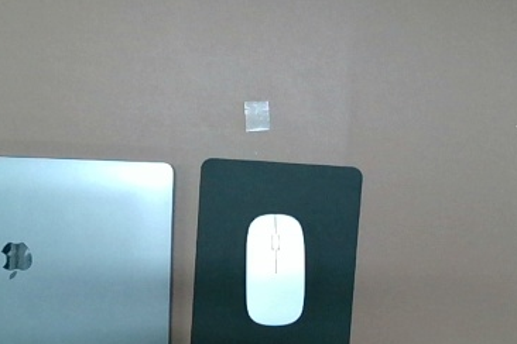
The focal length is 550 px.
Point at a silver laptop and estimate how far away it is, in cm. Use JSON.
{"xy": [10, 261], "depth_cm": 53.8}
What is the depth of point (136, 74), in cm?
54.2
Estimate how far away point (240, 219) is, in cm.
54.9
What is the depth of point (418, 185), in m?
0.55
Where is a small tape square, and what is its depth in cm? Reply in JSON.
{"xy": [254, 110], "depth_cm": 54.5}
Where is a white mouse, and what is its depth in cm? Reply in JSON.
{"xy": [274, 279], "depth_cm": 54.9}
